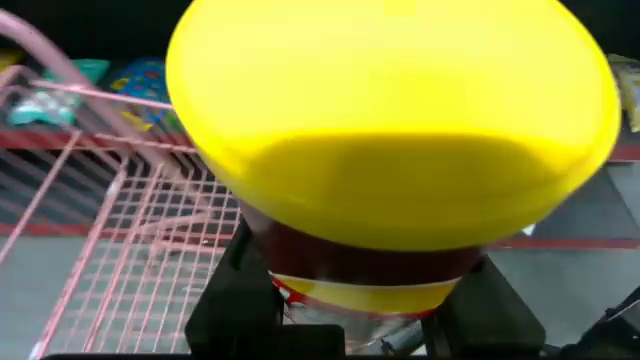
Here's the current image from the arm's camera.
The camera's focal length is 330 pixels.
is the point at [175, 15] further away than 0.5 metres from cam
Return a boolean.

true

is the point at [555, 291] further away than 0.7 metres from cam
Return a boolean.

true

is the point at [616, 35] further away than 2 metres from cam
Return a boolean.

false

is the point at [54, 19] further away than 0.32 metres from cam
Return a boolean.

true

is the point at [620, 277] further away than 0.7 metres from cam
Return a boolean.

true

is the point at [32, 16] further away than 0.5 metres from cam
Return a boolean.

true

